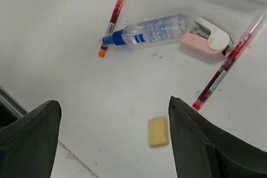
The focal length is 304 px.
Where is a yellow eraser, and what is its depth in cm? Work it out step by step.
Position in the image: (157, 131)
Edges: (157, 118), (159, 146)
Size in pixels = √((159 - 157)² + (146 - 118)²) = 28 px
Actual size ≈ 3.5 cm
Depth = focal length × actual size / size in pixels = 304 × 3.5 / 28 = 38.0 cm
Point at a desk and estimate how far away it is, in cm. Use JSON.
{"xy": [50, 27], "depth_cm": 58.1}
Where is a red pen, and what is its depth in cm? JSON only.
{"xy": [226, 65], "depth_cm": 36.3}
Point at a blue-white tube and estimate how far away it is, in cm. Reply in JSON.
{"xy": [150, 31], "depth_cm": 41.7}
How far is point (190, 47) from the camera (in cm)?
40.5
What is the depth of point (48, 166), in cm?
13.1
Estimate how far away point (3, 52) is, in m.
0.628
